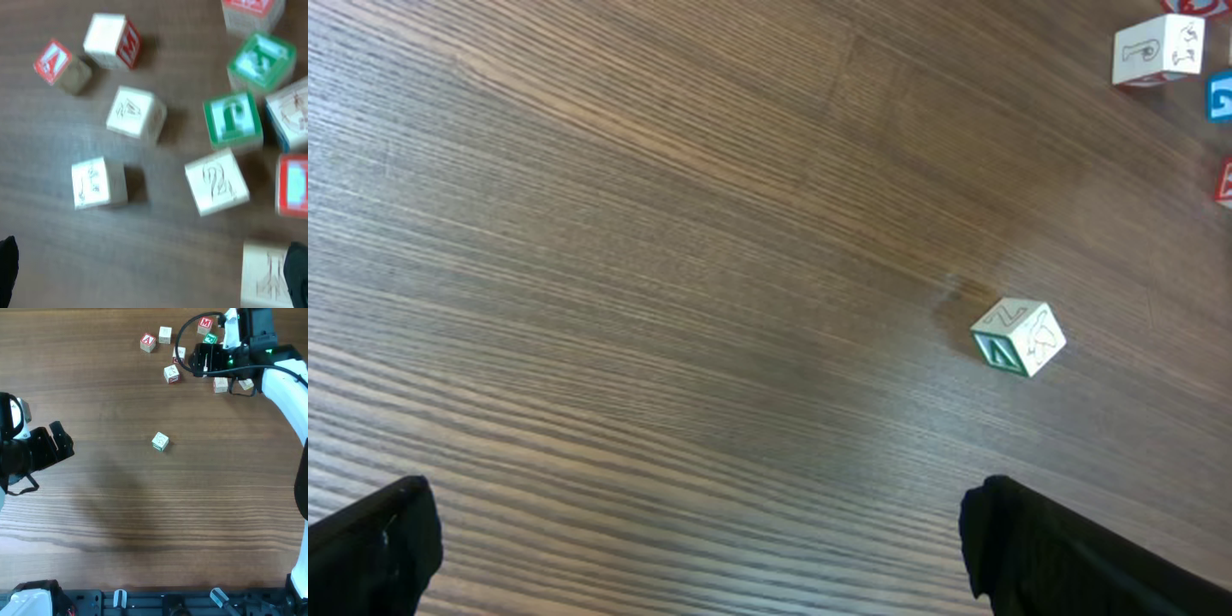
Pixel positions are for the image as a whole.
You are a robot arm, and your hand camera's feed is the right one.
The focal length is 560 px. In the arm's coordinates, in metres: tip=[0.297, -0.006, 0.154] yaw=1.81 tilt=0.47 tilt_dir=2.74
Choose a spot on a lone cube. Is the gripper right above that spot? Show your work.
Lone cube: pixel (1018, 335)
Going straight down, the gripper lands at: (599, 352)
Error right in the image ≈ 0.213 m
Error up in the image ≈ 0.005 m
Image right, in the arm's axes = (cos(yaw), sin(yaw)) = (cos(1.81), sin(1.81)) = (-0.237, 0.972)
Image up, in the arm's axes = (-sin(yaw), cos(yaw)) = (-0.972, -0.237)
Move = error right × image right + error up × image up = 0.213 × (-0.237, 0.972) + 0.005 × (-0.972, -0.237) = (-0.055, 0.206) m
New position = tip + move = (0.297, -0.006) + (-0.055, 0.206) = (0.242, 0.200) m
Distance to move = √((-0.055)² + 0.206²) = 0.213 m
Lined up (within 0.02 m)? 0.213 ≥ 0.02, so no
